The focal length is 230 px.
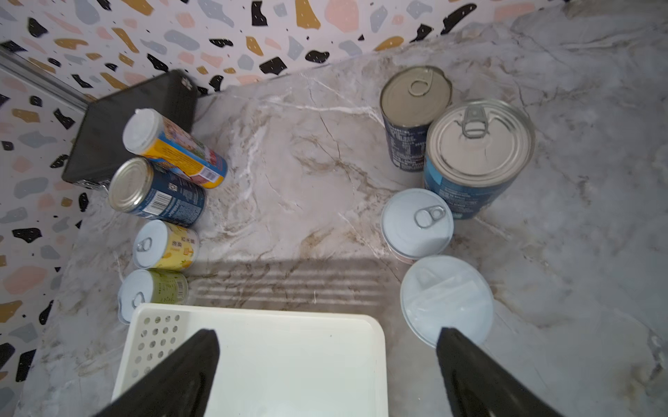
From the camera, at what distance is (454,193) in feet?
0.749

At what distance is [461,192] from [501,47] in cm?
27.8

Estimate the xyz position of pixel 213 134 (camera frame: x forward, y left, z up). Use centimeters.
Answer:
(49.9, 24.6, 14.4)

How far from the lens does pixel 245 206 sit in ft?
1.366

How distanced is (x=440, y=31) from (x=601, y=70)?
0.225 metres

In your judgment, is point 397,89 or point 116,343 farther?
point 116,343

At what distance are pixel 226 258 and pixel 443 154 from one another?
35.5cm

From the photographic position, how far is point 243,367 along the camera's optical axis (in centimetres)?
33.1

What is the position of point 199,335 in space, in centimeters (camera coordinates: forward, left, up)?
(8.9, 4.9, -4.5)

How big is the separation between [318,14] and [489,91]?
0.298 m

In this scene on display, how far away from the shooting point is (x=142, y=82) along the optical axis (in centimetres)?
53.4

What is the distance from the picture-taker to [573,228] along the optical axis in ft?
0.853

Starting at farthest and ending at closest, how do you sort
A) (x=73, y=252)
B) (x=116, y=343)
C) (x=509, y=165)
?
(x=73, y=252)
(x=116, y=343)
(x=509, y=165)

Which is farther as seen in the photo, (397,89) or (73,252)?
(73,252)

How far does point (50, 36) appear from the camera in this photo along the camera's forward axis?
462 millimetres

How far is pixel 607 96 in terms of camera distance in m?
0.287

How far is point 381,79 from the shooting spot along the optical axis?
0.401 m

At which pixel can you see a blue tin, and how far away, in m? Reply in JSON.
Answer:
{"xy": [477, 158], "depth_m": 0.210}
